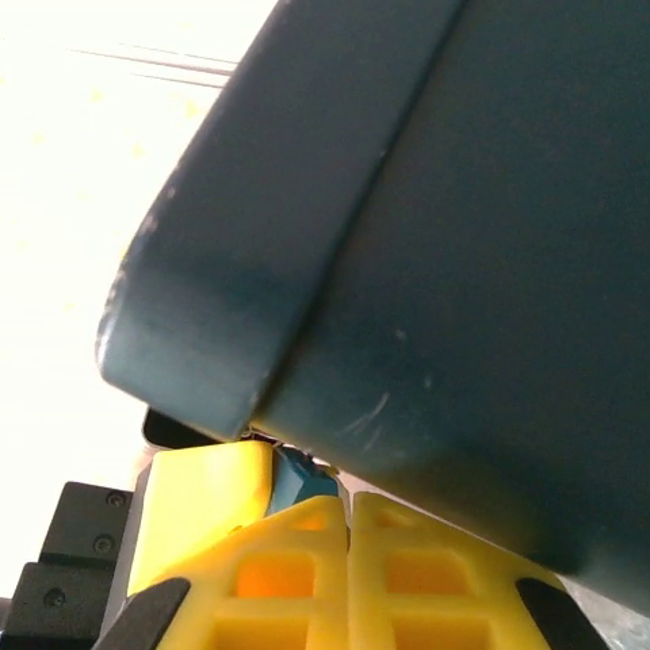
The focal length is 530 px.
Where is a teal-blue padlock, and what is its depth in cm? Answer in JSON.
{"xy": [305, 477], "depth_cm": 11.2}
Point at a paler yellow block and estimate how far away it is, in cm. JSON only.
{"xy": [202, 500], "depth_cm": 12.0}
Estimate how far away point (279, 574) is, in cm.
7.3
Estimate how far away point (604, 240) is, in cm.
6.0
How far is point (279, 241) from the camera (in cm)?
5.8
